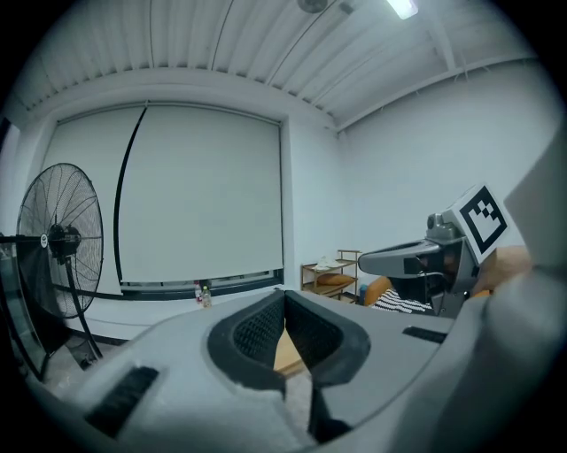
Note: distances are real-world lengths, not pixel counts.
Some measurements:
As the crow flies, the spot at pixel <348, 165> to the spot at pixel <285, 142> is 1.10 m.
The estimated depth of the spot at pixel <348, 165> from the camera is 1.95 m.
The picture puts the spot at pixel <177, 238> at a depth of 1.07 m.
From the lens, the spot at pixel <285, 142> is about 1.58 m away.
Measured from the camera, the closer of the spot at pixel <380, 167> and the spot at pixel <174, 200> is the spot at pixel <174, 200>.
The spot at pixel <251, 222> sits 1.44 m from the camera.
